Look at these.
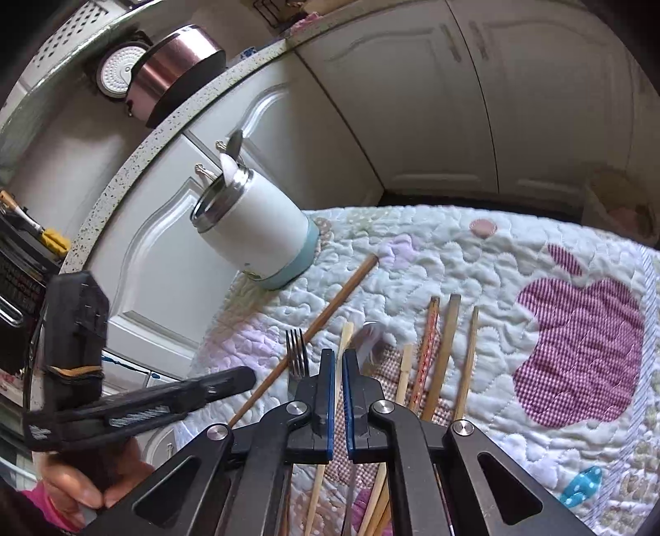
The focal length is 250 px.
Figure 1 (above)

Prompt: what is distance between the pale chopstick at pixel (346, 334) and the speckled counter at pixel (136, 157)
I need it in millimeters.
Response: 456 millimetres

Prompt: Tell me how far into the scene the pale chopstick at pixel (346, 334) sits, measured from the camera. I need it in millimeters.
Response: Maybe 217 millimetres.

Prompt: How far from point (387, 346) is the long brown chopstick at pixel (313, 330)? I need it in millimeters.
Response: I get 75 millimetres.

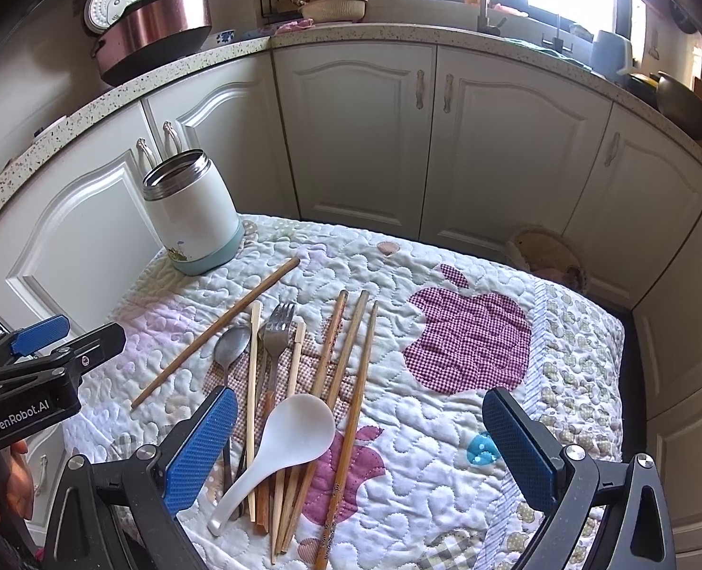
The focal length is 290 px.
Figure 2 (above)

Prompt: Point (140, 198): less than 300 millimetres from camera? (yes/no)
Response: no

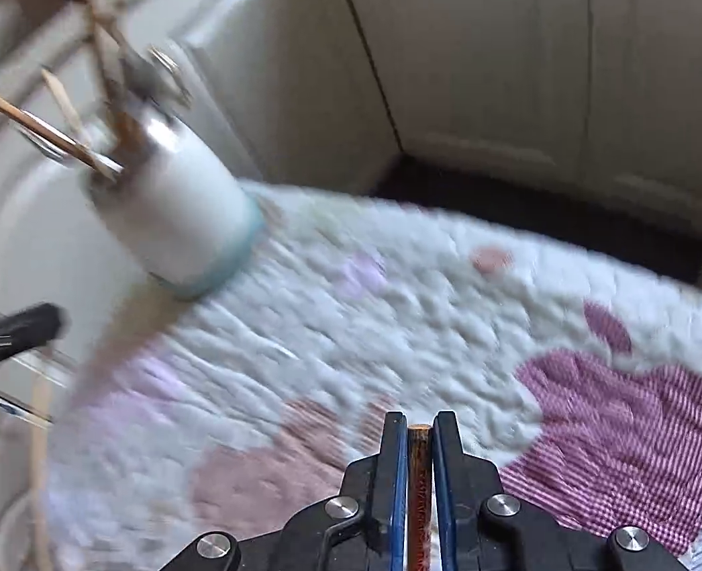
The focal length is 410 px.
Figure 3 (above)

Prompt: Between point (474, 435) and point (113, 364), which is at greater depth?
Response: Point (113, 364) is more distant.

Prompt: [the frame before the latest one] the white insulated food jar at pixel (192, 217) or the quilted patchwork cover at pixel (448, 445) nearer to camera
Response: It looks like the quilted patchwork cover is nearer.

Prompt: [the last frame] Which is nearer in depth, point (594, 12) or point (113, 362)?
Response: That's point (113, 362).

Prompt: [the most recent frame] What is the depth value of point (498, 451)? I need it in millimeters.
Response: Roughly 182 millimetres.

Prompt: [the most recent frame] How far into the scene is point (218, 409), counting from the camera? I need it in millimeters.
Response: It's about 251 millimetres away.

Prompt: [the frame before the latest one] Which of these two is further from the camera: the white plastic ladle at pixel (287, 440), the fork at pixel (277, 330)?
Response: It would be the fork.

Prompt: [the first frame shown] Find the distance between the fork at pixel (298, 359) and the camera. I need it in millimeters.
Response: Maybe 230 millimetres.

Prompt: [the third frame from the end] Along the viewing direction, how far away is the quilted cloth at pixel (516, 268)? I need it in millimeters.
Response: I'd estimate 161 millimetres.

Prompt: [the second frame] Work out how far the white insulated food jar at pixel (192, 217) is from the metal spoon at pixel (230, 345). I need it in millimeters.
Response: Just about 143 millimetres.

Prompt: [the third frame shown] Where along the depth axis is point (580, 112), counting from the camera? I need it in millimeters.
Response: Point (580, 112) sits about 635 millimetres away.

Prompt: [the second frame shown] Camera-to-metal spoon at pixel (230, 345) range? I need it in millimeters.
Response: Its depth is about 255 millimetres.

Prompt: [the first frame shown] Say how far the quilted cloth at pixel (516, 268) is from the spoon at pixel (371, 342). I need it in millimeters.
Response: Roughly 131 millimetres.

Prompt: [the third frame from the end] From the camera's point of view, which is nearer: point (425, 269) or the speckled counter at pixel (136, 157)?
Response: Looks like point (425, 269).

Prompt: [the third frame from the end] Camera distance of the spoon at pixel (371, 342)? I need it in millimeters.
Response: Estimated at 194 millimetres.

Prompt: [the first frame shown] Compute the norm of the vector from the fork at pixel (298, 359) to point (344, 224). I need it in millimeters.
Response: About 158 millimetres apart.

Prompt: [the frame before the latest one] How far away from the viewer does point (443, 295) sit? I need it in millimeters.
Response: 280 millimetres.

